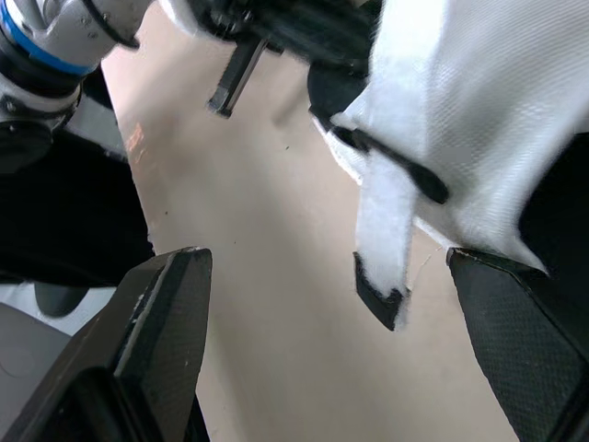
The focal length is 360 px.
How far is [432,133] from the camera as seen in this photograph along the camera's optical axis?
0.250 ft

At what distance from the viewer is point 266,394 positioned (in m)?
0.167

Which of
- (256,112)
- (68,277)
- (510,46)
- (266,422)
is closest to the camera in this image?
(510,46)

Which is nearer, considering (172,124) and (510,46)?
(510,46)

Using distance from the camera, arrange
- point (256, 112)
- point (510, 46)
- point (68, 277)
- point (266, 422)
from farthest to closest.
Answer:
point (68, 277)
point (256, 112)
point (266, 422)
point (510, 46)

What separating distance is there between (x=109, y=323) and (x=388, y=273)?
6.2 centimetres

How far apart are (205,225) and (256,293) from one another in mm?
63

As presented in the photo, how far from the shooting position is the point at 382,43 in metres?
0.077

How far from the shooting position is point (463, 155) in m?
0.079

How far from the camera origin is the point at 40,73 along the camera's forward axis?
23.2 cm

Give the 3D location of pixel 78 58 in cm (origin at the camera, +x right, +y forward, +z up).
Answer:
(-13.9, 23.0, 10.6)

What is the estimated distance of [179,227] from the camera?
0.792ft

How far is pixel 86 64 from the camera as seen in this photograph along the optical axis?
237mm

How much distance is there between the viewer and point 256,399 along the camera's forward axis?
169 millimetres

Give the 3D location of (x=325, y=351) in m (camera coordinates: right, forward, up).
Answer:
(0.013, 0.157, -0.055)

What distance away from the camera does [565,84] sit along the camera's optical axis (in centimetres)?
7.1

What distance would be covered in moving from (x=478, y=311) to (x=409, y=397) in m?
0.065

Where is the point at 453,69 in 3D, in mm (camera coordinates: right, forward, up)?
(32, 73, 31)

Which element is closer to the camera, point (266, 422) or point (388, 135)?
point (388, 135)

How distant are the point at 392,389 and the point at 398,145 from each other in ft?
0.328

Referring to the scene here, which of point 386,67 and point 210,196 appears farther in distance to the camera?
point 210,196

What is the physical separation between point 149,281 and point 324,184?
0.124 m

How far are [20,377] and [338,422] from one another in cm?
18.0
